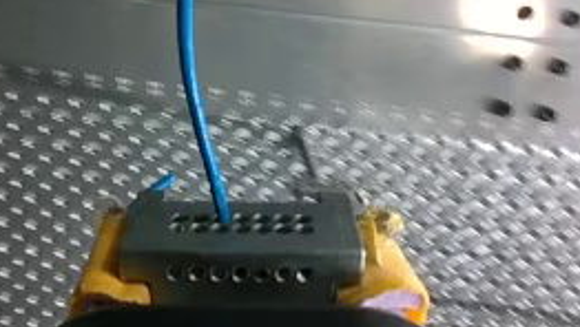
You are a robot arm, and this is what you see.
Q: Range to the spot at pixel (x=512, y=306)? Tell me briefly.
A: Estimated at 50.6 cm.
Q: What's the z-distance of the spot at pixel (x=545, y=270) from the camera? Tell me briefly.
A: Estimated at 49.8 cm.
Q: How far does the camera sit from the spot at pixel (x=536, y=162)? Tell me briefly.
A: Maybe 47.2 cm.
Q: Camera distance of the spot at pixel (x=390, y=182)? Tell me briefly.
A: It's about 47.0 cm away.
